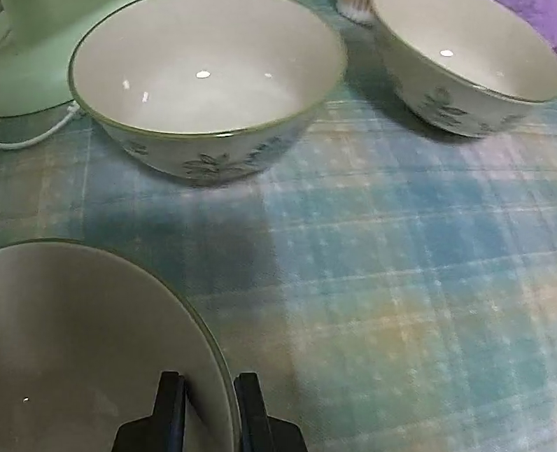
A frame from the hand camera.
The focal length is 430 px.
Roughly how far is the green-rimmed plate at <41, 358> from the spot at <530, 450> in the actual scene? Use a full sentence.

As the crow flies, the green-rimmed plate at <41, 358> to the spot at <530, 450> is 222 mm.

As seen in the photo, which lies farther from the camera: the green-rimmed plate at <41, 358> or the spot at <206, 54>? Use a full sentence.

Of the two, the green-rimmed plate at <41, 358> and the spot at <206, 54>, the farther is the spot at <206, 54>.

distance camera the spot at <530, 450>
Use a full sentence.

Along the camera's viewing axis, the spot at <530, 450> is 164 mm out.

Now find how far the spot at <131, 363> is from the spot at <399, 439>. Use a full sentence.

Between the spot at <399, 439> and the spot at <131, 363>, the distance is 118 mm.

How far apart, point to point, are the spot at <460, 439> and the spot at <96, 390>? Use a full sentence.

Going straight from the spot at <460, 439> to the spot at <96, 390> covers 157 mm.

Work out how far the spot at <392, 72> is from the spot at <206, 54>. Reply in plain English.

Straight-line distance, the spot at <392, 72> to the spot at <206, 54>: 104 mm.

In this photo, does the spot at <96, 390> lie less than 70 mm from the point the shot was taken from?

no

